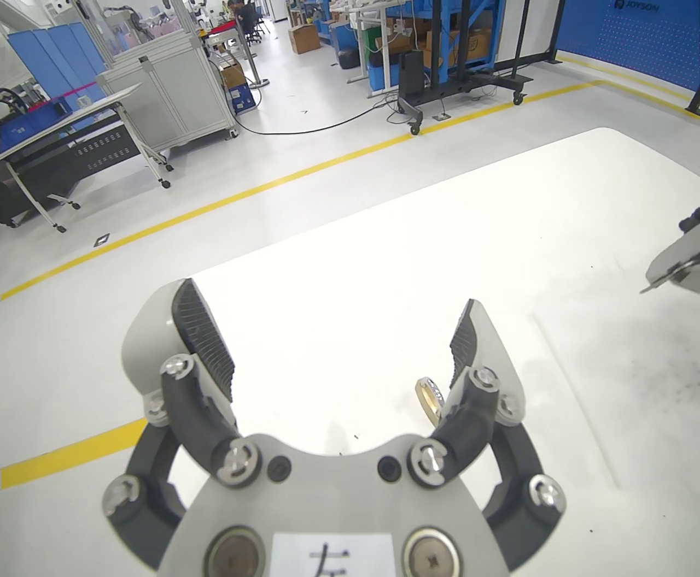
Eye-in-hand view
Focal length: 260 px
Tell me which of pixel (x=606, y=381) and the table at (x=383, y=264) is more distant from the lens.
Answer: That would be the table at (x=383, y=264).
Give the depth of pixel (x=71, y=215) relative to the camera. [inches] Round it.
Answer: About 92 inches.
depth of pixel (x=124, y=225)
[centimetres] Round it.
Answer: Somewhere near 202 centimetres.
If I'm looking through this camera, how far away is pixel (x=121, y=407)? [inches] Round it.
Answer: It's about 44 inches away.
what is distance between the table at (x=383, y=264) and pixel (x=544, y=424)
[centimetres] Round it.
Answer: Best guess: 28 centimetres.
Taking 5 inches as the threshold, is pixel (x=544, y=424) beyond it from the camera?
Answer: yes
